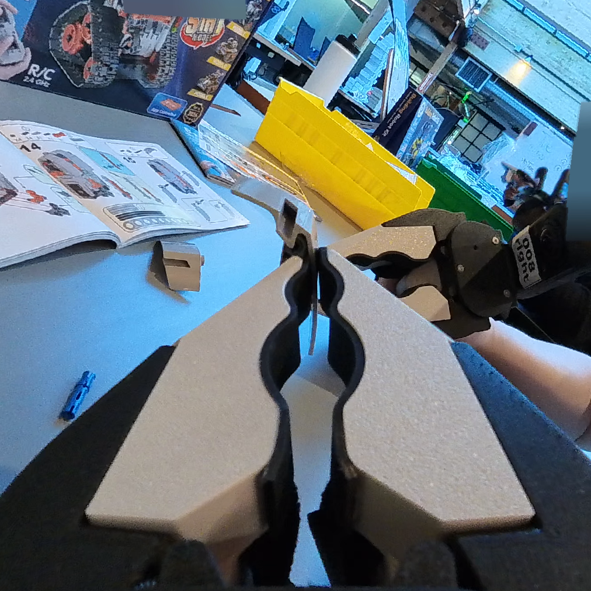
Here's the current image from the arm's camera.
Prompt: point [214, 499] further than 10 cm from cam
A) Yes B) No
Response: B)

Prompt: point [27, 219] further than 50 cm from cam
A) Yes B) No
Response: B)

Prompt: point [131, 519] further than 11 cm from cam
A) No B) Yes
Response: A)

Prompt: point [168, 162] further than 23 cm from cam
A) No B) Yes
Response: B)

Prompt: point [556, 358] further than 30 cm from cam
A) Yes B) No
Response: A)

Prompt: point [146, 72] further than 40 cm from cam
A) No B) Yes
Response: B)

